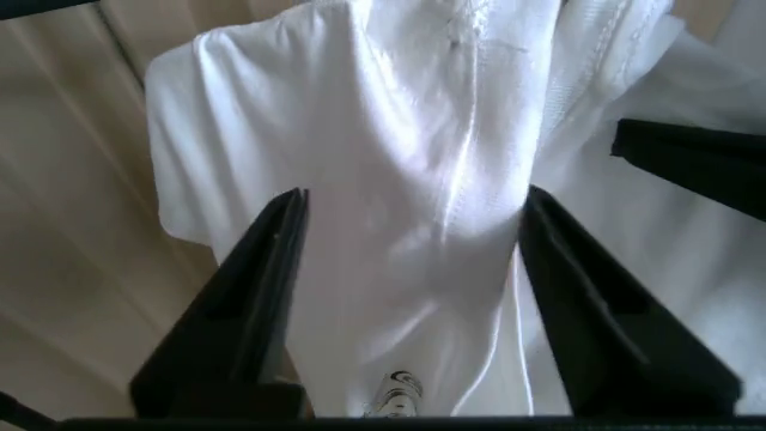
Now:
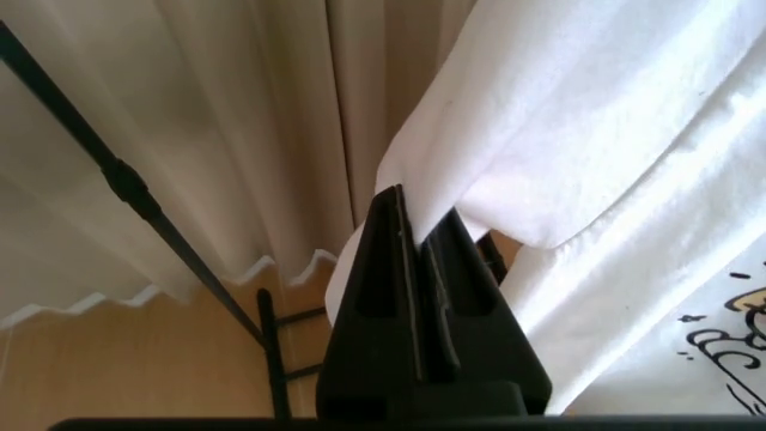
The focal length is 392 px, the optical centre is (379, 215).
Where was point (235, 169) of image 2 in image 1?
[140, 316]
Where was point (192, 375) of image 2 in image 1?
out of view
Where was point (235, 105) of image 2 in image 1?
[123, 261]
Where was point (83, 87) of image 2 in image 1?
out of view
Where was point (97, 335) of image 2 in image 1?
out of view
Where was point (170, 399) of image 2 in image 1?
out of view
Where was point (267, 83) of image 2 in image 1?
[151, 235]
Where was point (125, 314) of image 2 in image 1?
out of view
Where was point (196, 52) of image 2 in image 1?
[68, 226]
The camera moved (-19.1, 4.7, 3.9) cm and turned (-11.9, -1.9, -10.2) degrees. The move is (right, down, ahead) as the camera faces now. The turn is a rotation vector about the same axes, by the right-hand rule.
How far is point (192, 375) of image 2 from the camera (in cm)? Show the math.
In image 1: out of view, so can't triangulate
Estimated depth ≈ 111.2 cm
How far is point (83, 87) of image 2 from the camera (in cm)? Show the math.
In image 1: out of view, so can't triangulate
Estimated depth ≈ 55.9 cm
